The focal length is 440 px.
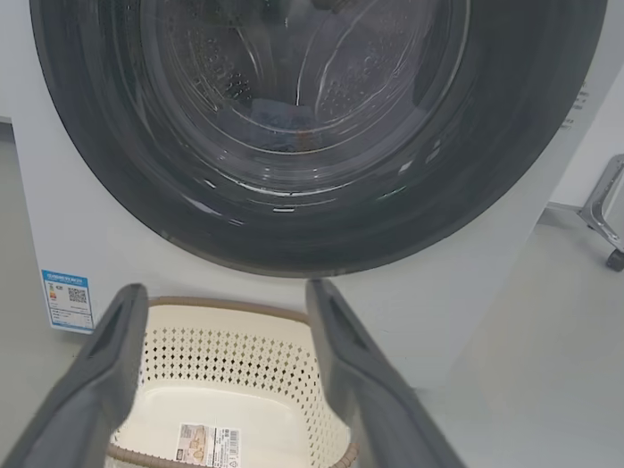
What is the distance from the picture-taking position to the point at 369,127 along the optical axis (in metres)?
0.468

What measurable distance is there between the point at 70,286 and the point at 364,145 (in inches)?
15.92

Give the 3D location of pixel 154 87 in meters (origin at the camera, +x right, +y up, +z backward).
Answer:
(-0.155, 0.148, -0.420)

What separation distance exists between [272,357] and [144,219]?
0.253 metres

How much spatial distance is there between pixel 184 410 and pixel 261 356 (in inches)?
4.72

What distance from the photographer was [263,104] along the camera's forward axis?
1.492 ft

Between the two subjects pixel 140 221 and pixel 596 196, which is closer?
pixel 140 221

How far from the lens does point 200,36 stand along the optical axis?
412mm

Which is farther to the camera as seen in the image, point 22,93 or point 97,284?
point 97,284

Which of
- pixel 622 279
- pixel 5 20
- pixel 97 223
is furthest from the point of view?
pixel 622 279

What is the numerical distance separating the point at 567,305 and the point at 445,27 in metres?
0.745

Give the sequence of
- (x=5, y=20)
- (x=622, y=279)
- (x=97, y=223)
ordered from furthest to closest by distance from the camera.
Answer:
(x=622, y=279)
(x=97, y=223)
(x=5, y=20)

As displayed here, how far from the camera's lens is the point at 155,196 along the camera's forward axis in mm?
454

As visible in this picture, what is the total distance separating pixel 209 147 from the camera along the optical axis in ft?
1.523

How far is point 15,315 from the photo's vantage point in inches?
23.92

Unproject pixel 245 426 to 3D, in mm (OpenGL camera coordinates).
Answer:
(-82, -243, -564)

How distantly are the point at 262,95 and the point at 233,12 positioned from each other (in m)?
0.085

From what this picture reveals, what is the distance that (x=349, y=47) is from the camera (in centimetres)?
42.9

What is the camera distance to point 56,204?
0.470 meters

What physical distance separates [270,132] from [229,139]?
0.044 meters

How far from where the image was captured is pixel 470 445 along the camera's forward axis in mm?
641

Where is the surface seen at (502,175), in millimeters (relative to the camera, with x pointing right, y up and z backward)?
(169, 53, -439)

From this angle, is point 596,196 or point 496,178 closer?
point 496,178
